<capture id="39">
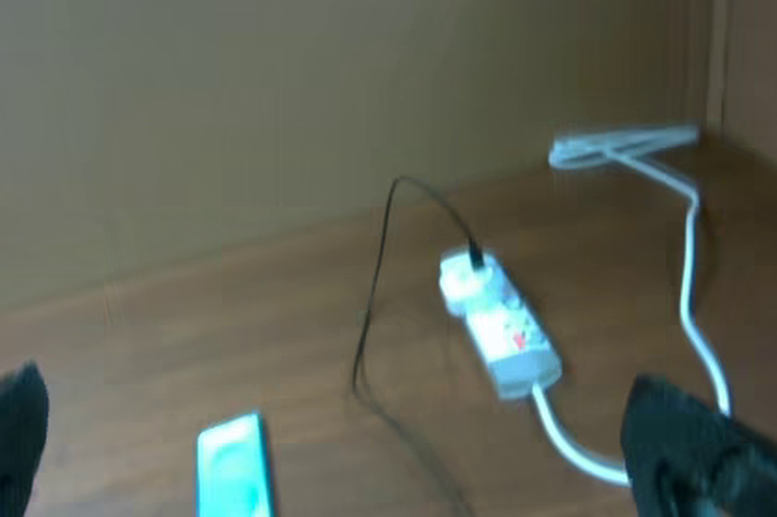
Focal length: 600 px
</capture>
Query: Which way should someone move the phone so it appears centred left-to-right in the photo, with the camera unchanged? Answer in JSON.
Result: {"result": "right"}
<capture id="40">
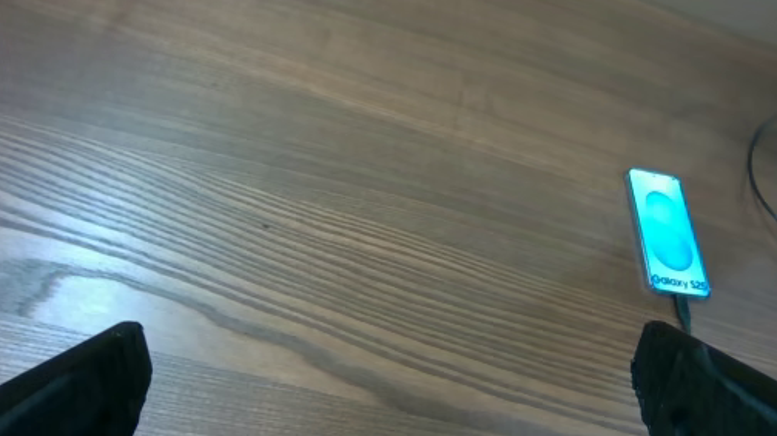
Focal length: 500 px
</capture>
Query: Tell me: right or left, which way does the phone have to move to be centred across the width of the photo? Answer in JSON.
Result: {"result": "left"}
